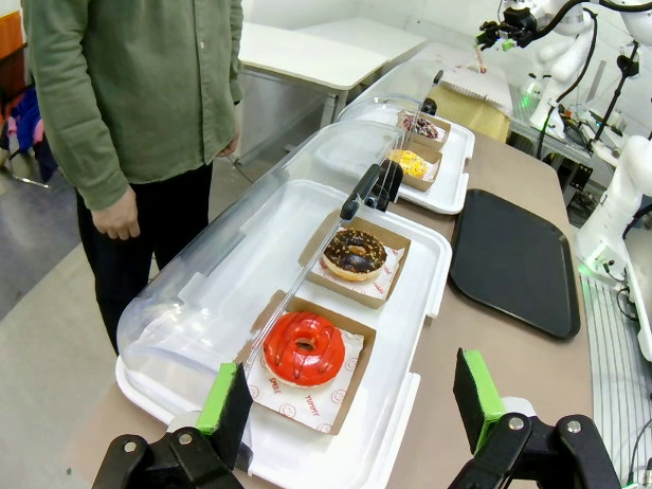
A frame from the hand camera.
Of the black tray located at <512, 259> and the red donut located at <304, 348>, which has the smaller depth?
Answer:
Comparing the black tray located at <512, 259> and the red donut located at <304, 348>, the smaller distance from the camera belongs to the red donut.
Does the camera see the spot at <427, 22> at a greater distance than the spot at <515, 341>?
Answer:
Yes
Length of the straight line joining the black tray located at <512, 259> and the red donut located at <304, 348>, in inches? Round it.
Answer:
The estimated distance from the red donut located at <304, 348> to the black tray located at <512, 259> is 17 inches.
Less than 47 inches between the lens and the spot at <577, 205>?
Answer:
No
